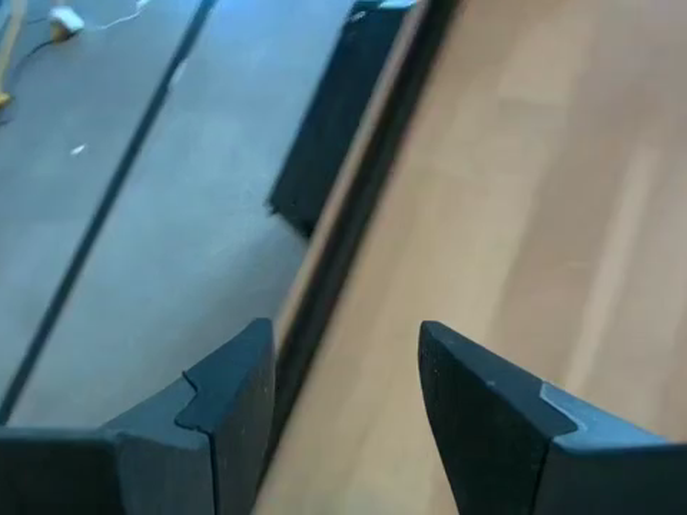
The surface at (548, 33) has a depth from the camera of 14 in.
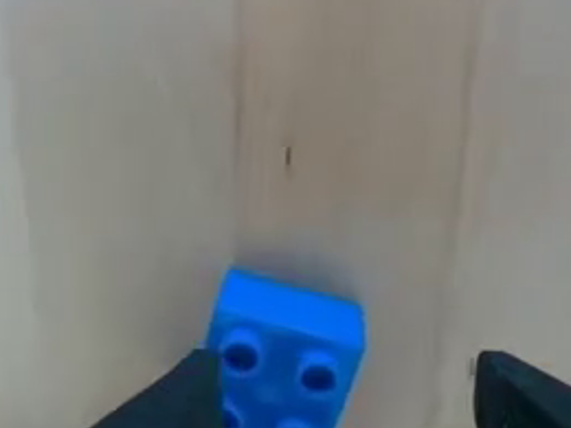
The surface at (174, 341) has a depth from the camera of 6 in.
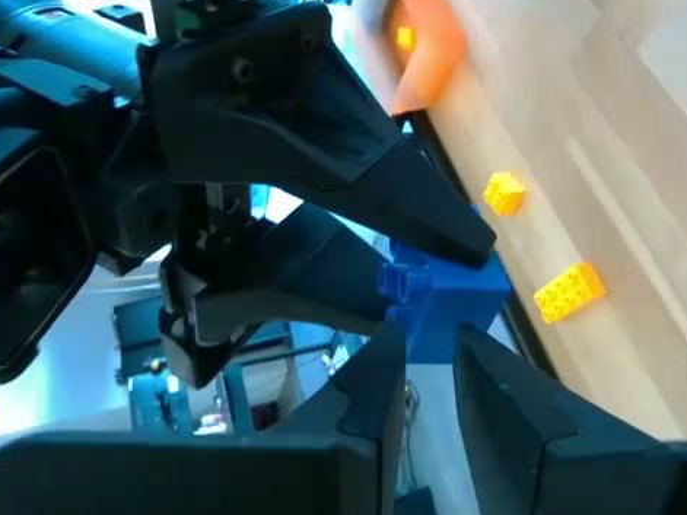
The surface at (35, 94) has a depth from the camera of 5 in.
